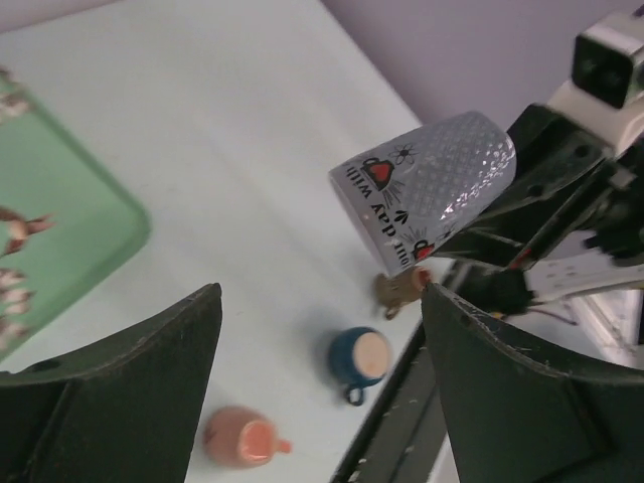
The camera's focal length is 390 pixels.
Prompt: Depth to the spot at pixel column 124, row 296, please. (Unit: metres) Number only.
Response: 0.464

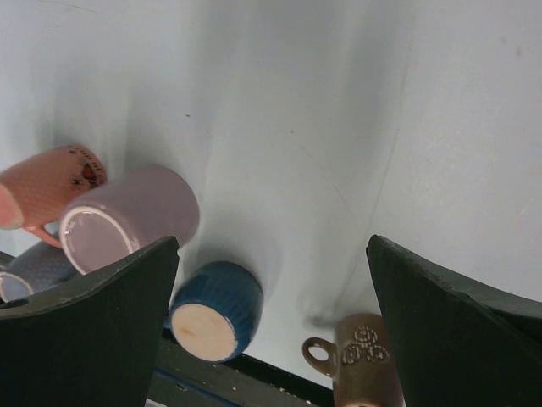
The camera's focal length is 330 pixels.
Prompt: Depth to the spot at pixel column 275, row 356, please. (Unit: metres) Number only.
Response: 0.364

